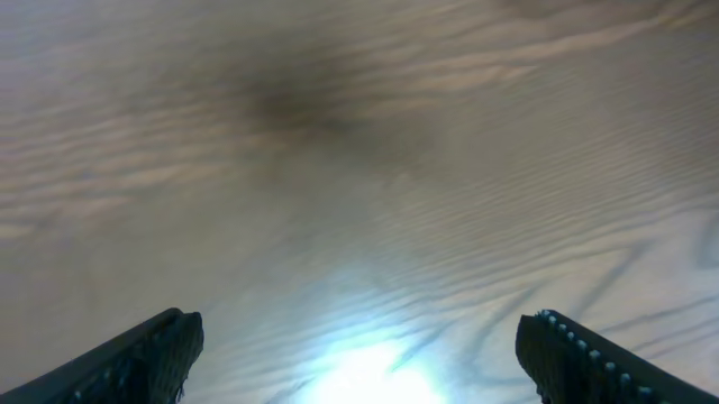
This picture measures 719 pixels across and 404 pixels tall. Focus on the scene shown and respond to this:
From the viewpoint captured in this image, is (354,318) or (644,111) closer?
(354,318)

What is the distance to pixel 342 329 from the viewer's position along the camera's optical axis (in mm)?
291

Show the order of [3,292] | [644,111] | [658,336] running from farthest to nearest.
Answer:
[644,111], [658,336], [3,292]

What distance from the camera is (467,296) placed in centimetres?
30.3

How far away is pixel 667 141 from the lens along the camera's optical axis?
334mm

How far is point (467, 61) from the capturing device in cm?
32.6

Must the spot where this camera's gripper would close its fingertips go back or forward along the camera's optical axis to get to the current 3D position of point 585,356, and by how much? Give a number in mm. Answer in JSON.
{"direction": "back", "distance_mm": 20}

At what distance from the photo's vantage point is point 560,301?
1.014 ft

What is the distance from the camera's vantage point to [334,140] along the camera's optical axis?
1.009 ft

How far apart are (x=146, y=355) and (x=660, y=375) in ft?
0.33

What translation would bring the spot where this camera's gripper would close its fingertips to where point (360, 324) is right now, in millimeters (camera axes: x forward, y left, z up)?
(198, 1, -64)

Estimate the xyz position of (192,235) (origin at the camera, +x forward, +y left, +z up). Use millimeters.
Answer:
(289, 135, -26)

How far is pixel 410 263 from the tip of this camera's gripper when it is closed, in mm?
211

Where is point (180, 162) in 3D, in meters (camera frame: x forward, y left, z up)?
(0.294, 0.148, 0.033)

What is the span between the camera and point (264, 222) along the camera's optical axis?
295 mm

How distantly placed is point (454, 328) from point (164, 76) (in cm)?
31.8

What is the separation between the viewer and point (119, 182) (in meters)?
0.29

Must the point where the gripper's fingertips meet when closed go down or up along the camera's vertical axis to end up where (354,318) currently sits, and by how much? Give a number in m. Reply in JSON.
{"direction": "down", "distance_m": 0.059}

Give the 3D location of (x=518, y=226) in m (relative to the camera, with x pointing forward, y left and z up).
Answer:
(0.313, -0.134, -0.020)

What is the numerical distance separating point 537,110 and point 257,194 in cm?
25.6

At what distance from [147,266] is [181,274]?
0.087 feet

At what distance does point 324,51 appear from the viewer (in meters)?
0.32

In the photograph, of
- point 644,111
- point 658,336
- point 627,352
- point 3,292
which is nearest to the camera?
point 627,352

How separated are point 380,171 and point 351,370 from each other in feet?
0.54

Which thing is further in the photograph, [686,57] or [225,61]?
[686,57]

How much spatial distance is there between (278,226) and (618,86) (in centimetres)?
33.4
